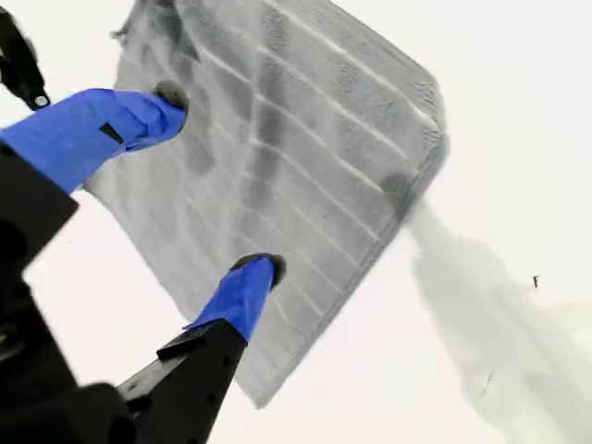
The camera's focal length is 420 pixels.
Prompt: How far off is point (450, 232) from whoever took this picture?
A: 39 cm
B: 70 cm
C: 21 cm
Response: C: 21 cm

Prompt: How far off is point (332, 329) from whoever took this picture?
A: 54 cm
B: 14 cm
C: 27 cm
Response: C: 27 cm

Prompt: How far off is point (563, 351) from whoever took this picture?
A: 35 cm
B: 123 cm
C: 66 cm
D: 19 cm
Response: D: 19 cm

